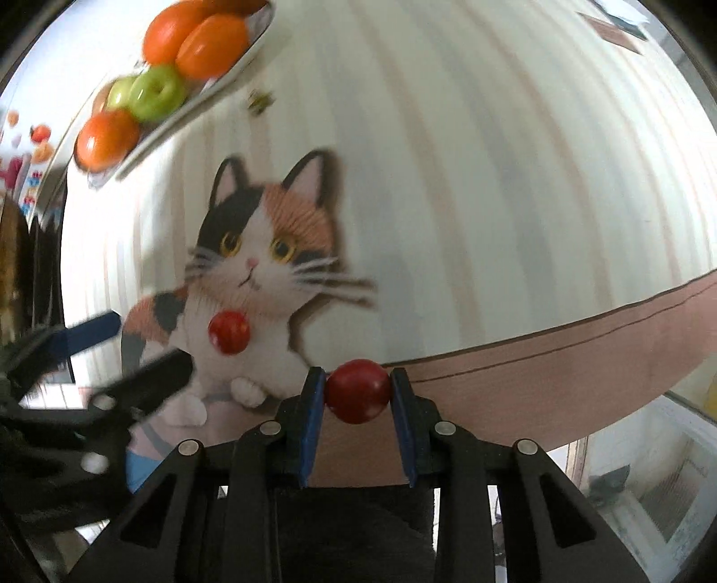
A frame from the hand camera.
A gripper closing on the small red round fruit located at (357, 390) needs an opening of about 3 centimeters.
